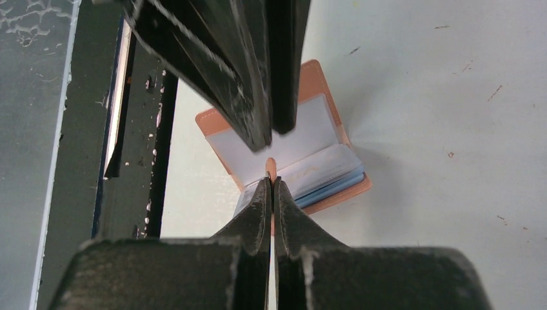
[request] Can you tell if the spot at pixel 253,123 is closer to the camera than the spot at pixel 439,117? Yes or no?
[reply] Yes
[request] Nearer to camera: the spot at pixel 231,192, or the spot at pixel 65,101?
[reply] spot at pixel 231,192
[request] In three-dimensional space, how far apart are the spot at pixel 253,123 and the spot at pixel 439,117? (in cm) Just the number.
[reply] 17
